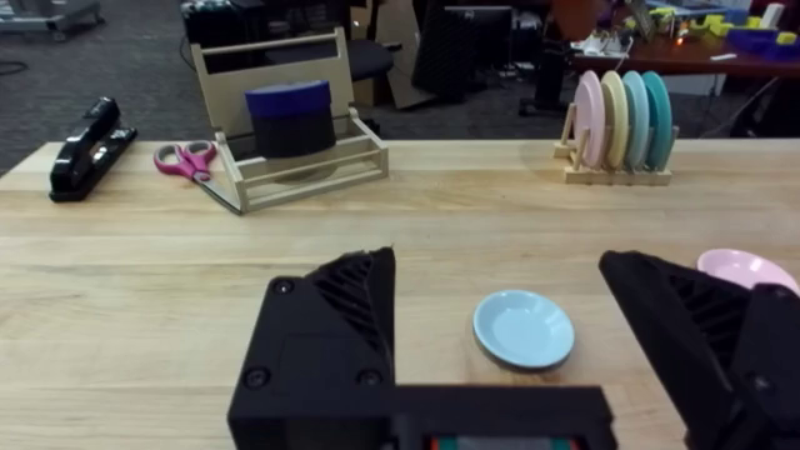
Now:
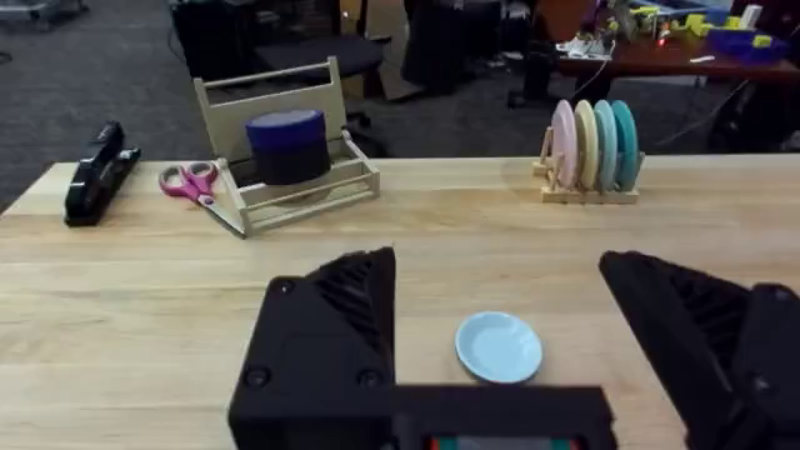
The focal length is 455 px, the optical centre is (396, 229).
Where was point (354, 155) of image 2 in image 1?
[361, 132]
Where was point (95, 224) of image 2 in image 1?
[82, 200]
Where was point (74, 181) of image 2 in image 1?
[60, 157]
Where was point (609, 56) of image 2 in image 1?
[626, 54]
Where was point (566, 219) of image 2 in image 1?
[593, 199]
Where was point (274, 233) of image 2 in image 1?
[273, 210]
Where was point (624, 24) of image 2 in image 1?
[641, 21]
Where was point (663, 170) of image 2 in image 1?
[695, 153]
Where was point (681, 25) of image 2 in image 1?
[700, 25]
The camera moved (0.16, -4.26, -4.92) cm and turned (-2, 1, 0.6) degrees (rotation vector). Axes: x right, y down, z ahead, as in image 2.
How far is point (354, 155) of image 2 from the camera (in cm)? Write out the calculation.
Same point in image 1: (361, 132)
Lens distortion: small
With the camera's turn undone = (361, 132) rotated by (2, -1, -0.6) degrees = (352, 116)
Shift in y = 116 - 155 = -39 px
Pixels from centre = 116 - 229 = -113 px
Depth = (focal length * move down - pixels from centre * move ahead) / shift = (455 * (-4.26) - (-113) * (-4.92)) / (-39) = (-1938.3 - 555.96) / (-39) = -2494.26 / (-39) = 64.0 cm
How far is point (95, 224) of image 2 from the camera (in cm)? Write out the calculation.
Same point in image 1: (82, 200)
Lens distortion: small
With the camera's turn undone = (82, 200) rotated by (2, -1, -0.6) degrees = (69, 187)
Shift in y = 187 - 224 = -37 px
Pixels from centre = 187 - 229 = -42 px
Depth = (focal length * move down - pixels from centre * move ahead) / shift = (455 * (-4.26) - (-42) * (-4.92)) / (-37) = (-1938.3 - 206.64) / (-37) = -2144.94 / (-37) = 58.0 cm
